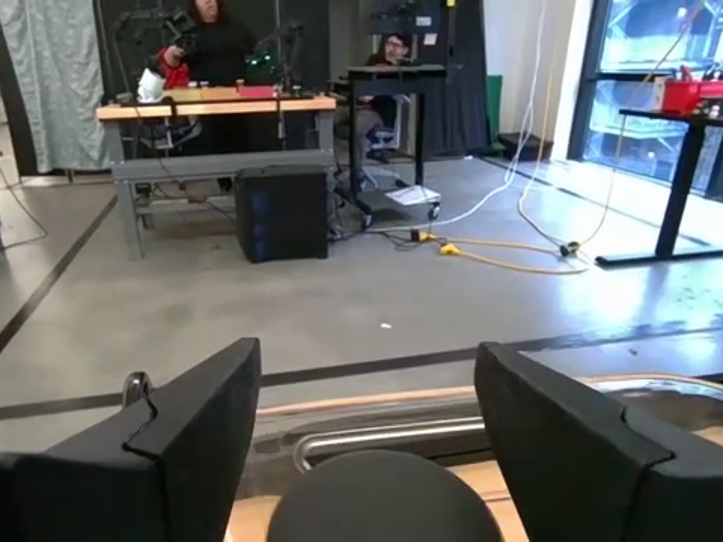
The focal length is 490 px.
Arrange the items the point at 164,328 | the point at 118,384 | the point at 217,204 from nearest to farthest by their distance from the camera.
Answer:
the point at 118,384 < the point at 164,328 < the point at 217,204

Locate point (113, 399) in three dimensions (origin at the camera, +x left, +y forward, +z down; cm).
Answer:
(83.5, 156.6, 43.4)

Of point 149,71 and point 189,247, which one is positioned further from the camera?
point 189,247

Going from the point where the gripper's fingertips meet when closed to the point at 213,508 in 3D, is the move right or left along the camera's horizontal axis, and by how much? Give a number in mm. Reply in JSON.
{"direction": "left", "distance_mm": 25}

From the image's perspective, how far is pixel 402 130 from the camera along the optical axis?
387.8 centimetres

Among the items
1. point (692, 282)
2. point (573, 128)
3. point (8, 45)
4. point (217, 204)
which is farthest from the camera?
point (573, 128)

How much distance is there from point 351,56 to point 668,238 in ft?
7.429

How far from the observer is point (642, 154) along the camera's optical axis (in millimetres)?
4342

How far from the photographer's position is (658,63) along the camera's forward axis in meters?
4.226

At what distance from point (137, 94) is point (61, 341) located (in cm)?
144.1

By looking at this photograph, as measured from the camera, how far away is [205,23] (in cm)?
320.2

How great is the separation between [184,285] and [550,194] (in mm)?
2904

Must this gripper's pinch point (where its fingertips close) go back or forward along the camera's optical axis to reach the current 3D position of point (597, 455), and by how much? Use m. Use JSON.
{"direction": "back", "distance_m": 0.041}

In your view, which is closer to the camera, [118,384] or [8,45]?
[118,384]

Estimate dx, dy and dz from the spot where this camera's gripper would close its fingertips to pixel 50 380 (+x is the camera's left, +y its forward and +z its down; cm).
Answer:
(112.2, 154.4, 37.4)

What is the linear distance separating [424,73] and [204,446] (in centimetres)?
327.1

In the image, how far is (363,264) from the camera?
2659mm

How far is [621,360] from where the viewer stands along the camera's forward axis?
189.9 cm

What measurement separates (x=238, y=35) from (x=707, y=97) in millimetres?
2554

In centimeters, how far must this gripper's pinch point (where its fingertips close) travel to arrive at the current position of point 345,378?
165.0

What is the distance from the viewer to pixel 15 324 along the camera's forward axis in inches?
78.73

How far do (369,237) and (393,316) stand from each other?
3.353ft

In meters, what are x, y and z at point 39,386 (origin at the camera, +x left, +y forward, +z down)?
(1.136, 1.616, 0.407)

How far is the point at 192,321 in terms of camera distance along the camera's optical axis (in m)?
2.062

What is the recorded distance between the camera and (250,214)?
250.4cm

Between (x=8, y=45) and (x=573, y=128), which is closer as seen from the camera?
(x=8, y=45)

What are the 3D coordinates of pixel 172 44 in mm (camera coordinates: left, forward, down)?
(1154, 2879, -1381)
